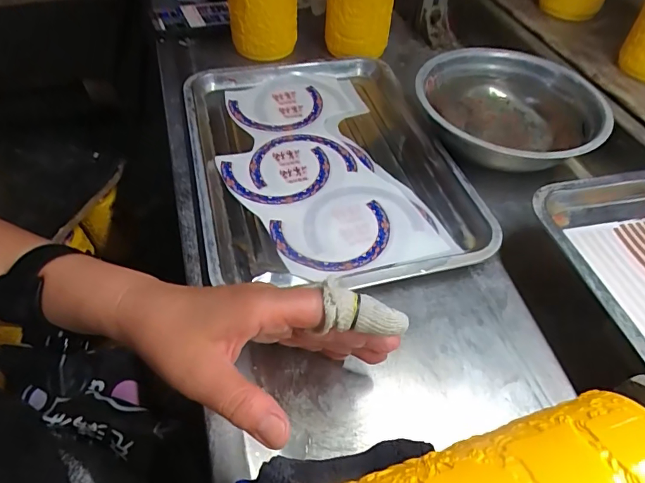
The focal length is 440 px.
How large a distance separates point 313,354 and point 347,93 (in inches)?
13.29

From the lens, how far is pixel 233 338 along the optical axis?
245mm

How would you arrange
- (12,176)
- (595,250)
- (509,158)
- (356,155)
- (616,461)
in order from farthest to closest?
(12,176) → (356,155) → (509,158) → (595,250) → (616,461)

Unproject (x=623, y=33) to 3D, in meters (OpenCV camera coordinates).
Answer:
(0.415, -0.288, 0.611)

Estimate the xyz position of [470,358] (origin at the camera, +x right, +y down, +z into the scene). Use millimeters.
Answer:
(115, 91, 344)

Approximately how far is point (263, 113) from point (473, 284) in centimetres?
30.1

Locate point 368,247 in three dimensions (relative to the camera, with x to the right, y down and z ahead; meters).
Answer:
(0.042, 0.005, 0.400)

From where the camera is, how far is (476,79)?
53.8 centimetres

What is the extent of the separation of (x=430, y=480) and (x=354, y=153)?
14.08 inches

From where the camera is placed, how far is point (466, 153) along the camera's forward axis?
1.457 ft

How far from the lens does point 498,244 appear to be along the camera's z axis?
0.391 m

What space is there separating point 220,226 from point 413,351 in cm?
20.1

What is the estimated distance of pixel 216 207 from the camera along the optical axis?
41.5cm

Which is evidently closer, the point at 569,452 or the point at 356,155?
the point at 569,452

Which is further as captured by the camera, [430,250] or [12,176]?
[12,176]

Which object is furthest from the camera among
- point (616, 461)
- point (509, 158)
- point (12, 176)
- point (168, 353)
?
point (12, 176)

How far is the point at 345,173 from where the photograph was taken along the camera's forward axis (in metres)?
0.466

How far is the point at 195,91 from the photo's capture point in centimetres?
51.3

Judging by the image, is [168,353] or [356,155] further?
[356,155]

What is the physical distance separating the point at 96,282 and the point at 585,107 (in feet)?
1.686

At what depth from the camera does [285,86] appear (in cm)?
53.4

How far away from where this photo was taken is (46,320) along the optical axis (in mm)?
294

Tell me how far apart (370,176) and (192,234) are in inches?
7.59
